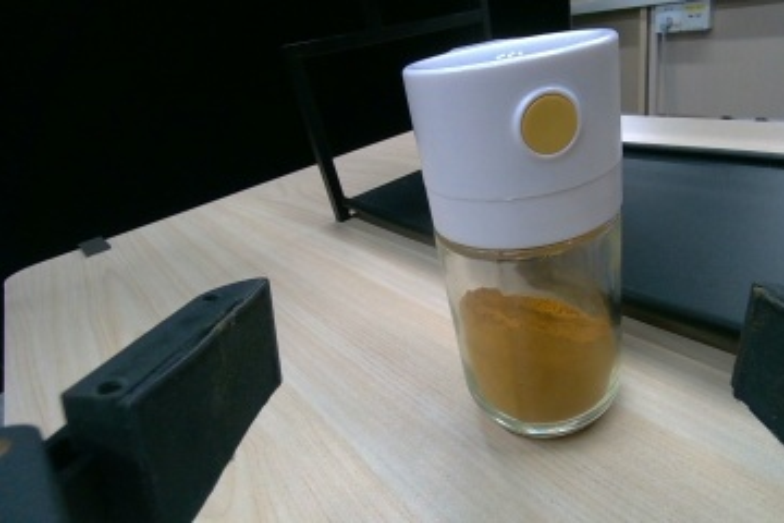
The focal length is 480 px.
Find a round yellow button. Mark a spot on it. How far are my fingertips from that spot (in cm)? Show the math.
Where the fingertips would meet: pixel (496, 289), depth ~ 11.2 cm
Round yellow button: pixel (549, 123), depth ~ 11.3 cm
Ahead = object depth - fingertip depth = 11.3 - 11.2 = 0.1 cm
Right of the fingertips ~ 1.3 cm
Down from the fingertips ~ -4.0 cm
Total distance = sqrt(ahead**2 + right**2 + down**2) = sqrt(0.1**2 + 1.3**2 + (-4.0)**2) = 4.2 cm
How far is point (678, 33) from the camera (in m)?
1.498
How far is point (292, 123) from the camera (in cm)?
131.1
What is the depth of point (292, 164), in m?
1.343
